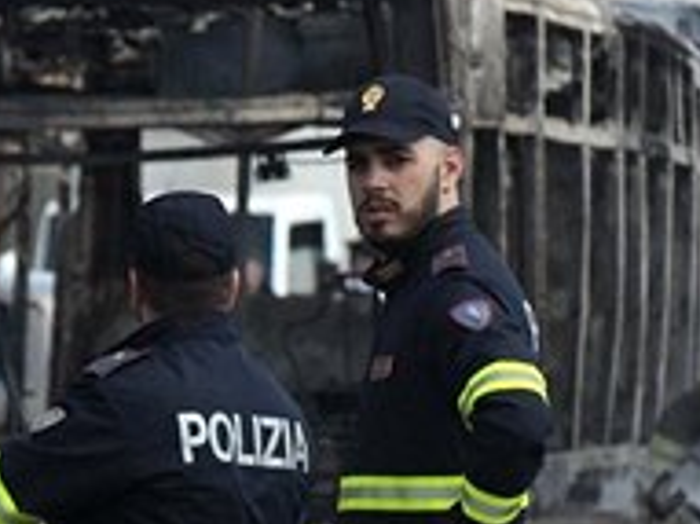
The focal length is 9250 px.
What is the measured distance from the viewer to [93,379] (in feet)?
48.7

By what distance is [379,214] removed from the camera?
15.7m

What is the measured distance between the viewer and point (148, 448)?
1469 centimetres

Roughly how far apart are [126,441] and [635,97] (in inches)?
1019

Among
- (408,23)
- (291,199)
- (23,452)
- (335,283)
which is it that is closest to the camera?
(23,452)

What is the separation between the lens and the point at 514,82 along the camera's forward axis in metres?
35.3

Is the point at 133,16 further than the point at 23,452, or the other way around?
the point at 133,16

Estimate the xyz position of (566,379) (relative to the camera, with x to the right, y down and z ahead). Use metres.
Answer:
(0.89, 0.48, 37.98)

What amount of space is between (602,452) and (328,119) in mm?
6217

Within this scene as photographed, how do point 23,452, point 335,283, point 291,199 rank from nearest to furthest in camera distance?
point 23,452, point 335,283, point 291,199

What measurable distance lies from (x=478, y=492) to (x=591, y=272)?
2267cm

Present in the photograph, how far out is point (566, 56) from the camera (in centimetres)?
3733

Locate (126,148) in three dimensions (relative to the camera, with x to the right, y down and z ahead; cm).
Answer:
(-89, -45, 3700)

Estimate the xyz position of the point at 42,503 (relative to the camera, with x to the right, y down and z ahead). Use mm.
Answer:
(-489, 384, 14703)

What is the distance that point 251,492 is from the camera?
14.9m

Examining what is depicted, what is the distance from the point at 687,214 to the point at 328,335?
13.2ft

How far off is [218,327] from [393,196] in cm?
80

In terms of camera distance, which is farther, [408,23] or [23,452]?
[408,23]

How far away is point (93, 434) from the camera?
1469cm

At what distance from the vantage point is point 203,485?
14775 millimetres

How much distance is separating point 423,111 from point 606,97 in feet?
77.3

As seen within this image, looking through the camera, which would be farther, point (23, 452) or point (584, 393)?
point (584, 393)

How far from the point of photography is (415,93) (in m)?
15.6
